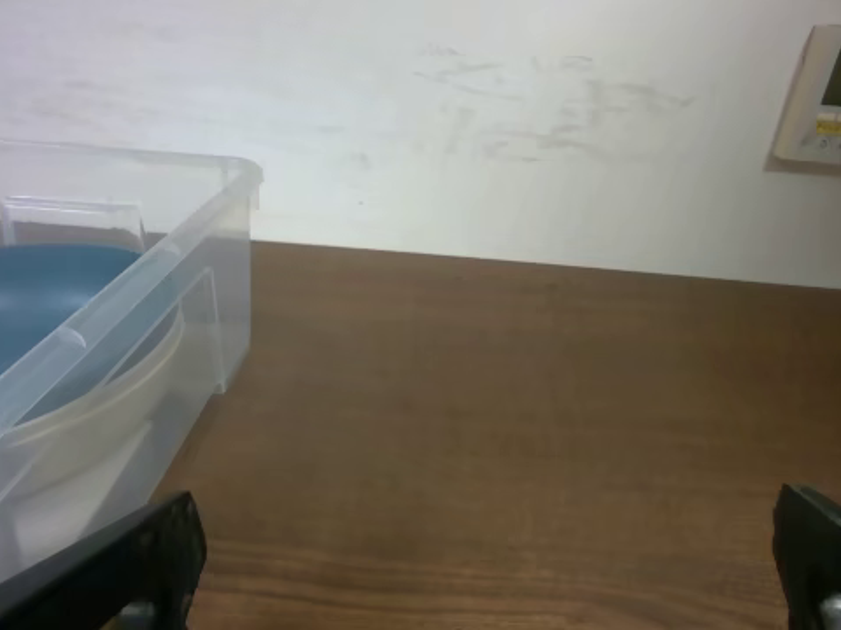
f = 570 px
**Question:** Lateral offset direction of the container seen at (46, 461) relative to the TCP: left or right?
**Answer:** left

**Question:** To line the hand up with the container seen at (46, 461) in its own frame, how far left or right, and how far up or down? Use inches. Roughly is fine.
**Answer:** left by 6in, down by 2in

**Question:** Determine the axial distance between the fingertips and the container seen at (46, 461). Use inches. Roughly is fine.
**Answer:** 3in

